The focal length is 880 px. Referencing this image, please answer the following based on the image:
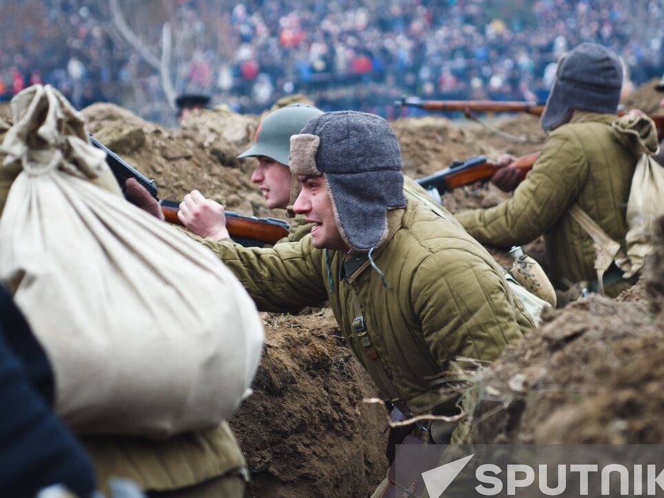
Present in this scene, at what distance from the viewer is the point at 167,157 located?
7818 millimetres

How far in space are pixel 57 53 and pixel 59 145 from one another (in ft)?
102

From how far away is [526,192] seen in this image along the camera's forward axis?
18.6 ft

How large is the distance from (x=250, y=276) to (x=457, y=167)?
3.33 metres

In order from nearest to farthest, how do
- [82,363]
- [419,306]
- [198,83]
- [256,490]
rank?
[82,363]
[419,306]
[256,490]
[198,83]

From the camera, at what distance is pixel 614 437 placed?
1990 mm

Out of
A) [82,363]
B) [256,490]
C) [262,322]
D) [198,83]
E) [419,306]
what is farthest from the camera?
[198,83]

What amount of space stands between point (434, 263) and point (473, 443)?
766mm

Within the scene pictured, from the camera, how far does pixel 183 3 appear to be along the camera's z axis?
116 ft

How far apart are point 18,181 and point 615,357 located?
1.60 m

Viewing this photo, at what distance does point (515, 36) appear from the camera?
34655 millimetres

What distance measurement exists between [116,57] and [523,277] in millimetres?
29707

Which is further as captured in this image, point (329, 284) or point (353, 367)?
point (353, 367)

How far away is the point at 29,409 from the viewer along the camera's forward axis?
150 centimetres

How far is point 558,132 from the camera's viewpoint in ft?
18.6

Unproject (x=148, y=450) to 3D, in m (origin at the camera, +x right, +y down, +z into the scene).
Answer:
(-0.47, 0.51, 2.23)

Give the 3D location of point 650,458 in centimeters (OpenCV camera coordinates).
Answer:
(71, 47, 194)

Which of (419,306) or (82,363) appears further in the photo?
(419,306)

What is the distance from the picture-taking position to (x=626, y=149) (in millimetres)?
5648

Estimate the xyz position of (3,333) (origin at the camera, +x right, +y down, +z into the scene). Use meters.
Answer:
(-0.64, 0.16, 1.72)

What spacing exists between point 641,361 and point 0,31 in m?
33.0

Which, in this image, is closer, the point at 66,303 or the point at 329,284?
the point at 66,303

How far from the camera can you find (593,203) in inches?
220
